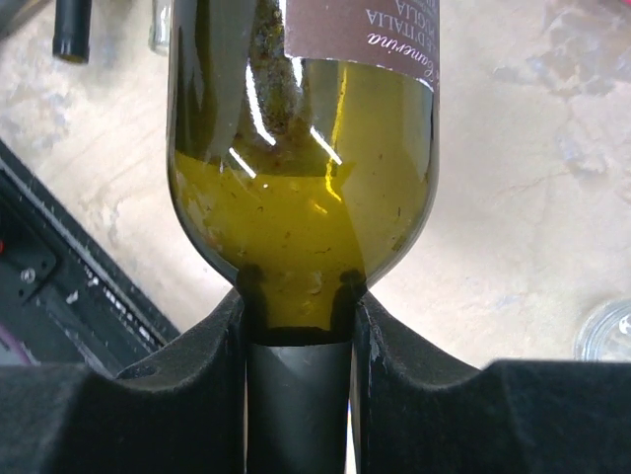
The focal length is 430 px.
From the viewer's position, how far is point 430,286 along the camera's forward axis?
0.37 metres

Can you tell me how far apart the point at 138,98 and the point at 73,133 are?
8.1cm

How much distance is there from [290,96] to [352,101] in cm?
1.4

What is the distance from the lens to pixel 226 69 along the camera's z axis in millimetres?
100

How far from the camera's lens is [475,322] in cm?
36.7

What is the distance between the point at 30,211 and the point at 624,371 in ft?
1.70

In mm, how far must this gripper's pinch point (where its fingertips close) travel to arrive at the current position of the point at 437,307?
253

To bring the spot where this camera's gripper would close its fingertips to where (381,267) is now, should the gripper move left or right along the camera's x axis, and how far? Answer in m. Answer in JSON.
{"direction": "right", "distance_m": 0.023}

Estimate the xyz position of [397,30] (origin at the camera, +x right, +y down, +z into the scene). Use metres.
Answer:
(0.019, -0.048, 0.100)

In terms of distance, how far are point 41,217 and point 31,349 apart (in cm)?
13.7

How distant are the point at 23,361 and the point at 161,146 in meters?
0.27

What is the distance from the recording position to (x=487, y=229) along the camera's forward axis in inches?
14.39

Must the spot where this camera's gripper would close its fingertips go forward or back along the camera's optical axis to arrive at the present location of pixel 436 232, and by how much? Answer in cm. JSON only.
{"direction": "forward", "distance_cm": 22.4}

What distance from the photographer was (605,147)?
0.35 metres

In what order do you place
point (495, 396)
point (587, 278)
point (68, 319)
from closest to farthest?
point (495, 396) → point (587, 278) → point (68, 319)

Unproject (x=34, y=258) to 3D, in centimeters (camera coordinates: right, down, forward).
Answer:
(-29.0, 2.2, 43.1)

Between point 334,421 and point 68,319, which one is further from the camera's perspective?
point 68,319

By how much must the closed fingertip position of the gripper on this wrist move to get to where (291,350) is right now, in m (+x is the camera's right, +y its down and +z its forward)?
(-0.001, 0.011, -0.043)

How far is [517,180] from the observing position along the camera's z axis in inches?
14.23

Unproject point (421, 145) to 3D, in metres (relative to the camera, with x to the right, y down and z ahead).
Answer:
(0.027, -0.024, 0.112)

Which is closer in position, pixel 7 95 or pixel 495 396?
pixel 495 396

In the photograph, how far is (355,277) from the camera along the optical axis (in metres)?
0.11

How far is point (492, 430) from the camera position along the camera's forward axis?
0.04 metres

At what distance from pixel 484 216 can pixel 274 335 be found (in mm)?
298

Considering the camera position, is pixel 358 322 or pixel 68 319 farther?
pixel 68 319

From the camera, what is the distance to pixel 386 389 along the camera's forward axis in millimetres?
77

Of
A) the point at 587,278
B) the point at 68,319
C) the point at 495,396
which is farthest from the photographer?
the point at 68,319
